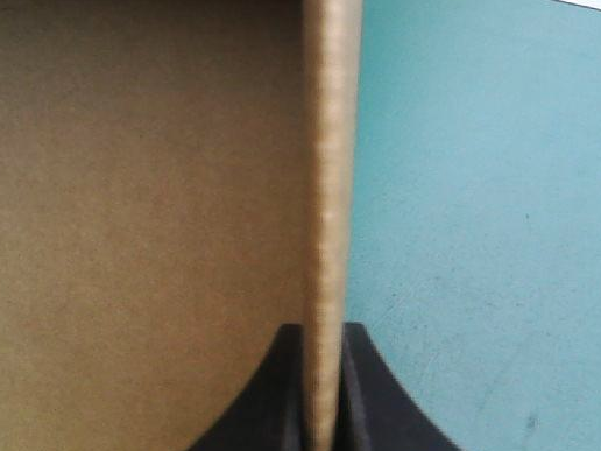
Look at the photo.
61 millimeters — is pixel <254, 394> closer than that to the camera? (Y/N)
N.
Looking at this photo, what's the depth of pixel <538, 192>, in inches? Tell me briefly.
Looking through the camera, pixel <538, 192> is about 17.2 inches away.
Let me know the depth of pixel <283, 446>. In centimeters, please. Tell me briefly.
The depth of pixel <283, 446> is 7.6 centimeters.
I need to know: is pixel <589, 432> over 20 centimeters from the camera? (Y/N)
Y.
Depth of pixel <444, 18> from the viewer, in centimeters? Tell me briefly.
Looking through the camera, pixel <444, 18> is about 51.5 centimeters away.
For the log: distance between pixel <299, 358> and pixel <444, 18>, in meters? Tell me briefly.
The estimated distance from pixel <444, 18> to pixel <299, 358> is 0.482 meters.
